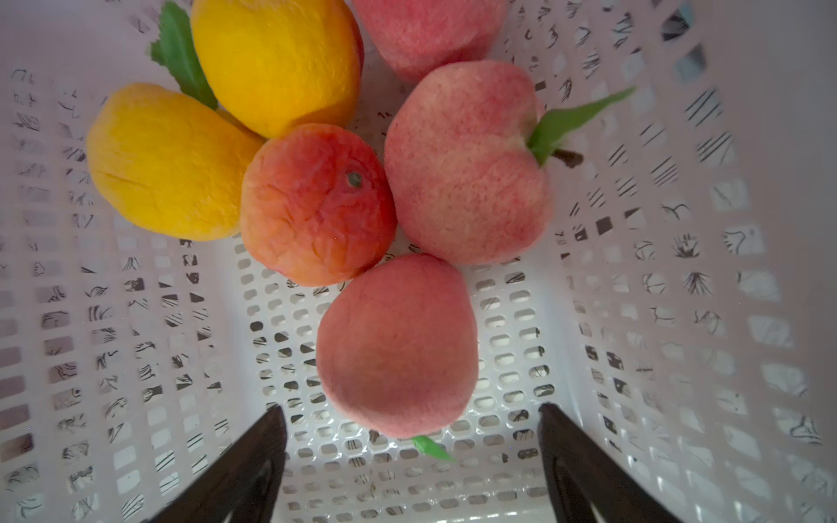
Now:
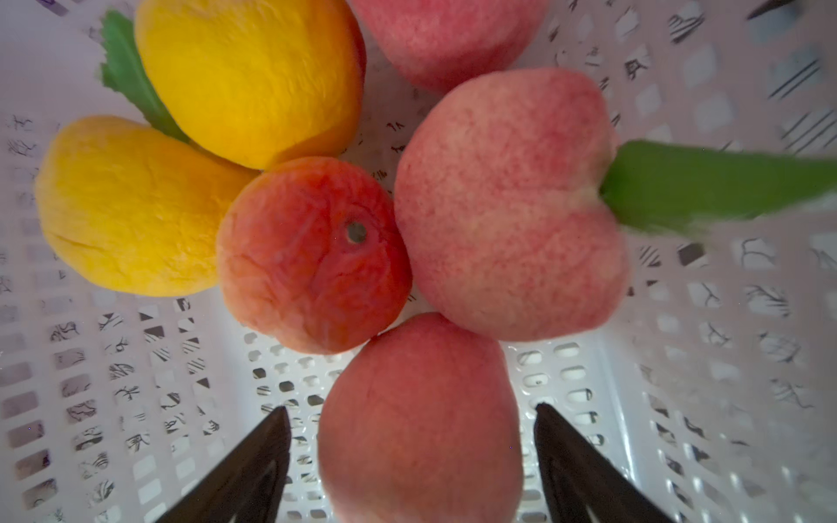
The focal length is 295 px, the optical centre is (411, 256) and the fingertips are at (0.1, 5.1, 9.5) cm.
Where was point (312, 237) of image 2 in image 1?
[322, 174]
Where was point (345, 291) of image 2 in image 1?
[345, 219]
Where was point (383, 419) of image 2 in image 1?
[372, 309]
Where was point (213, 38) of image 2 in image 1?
[255, 24]
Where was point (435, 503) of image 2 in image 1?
[409, 365]
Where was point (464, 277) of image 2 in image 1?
[433, 201]
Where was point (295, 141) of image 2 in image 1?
[308, 110]
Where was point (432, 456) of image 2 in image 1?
[408, 331]
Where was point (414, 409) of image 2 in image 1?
[395, 302]
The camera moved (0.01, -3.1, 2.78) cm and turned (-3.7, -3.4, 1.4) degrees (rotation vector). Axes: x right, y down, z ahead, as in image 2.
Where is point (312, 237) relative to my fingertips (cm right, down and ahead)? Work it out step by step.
Same point in image 1: (322, 174)
Lens distortion: small
With the camera's turn undone = (322, 174) rotated by (3.7, 3.4, -1.4) degrees = (337, 157)
Shift in y = 157 - 237 = -80 px
Pixels from centre = 157 - 256 = -99 px
Depth = (focal length * move down - pixels from centre * move ahead) / shift = (295 * (-3.1) - (-99) * 2.78) / (-80) = (-914.5 - (-275.22)) / (-80) = -639.28 / (-80) = 8.0 cm
Right of the camera = (x - centre x) * depth / focal length = (312 - 411) * 8.0 / 295 = -2.7 cm
Down from the camera = (y - centre y) * depth / focal length = (237 - 256) * 8.0 / 295 = -0.5 cm
From the fingertips = (right, down, depth) - fingertips = (-2.7, -0.5, 8.0) - (0.1, 5.1, 9.5) = (-2.8, -5.6, -1.5) cm
Would the fingertips close on that exact spot? no
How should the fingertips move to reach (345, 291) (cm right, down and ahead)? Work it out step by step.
Same point in image 1: (345, 219)
Lens distortion: small
With the camera's turn undone = (345, 219) rotated by (3.7, 3.4, -1.4) degrees = (361, 201)
Shift in y = 201 - 291 = -90 px
Pixels from centre = 201 - 256 = -55 px
Depth = (focal length * move down - pixels from centre * move ahead) / shift = (295 * (-3.1) - (-55) * 2.78) / (-90) = (-914.5 - (-152.9)) / (-90) = -761.6 / (-90) = 8.5 cm
Right of the camera = (x - centre x) * depth / focal length = (345 - 411) * 8.5 / 295 = -1.9 cm
Down from the camera = (y - centre y) * depth / focal length = (291 - 256) * 8.5 / 295 = 1.0 cm
From the fingertips = (right, down, depth) - fingertips = (-1.9, 1.0, 8.5) - (0.1, 5.1, 9.5) = (-2.0, -4.1, -1.0) cm
Would the fingertips close on that exact spot? no
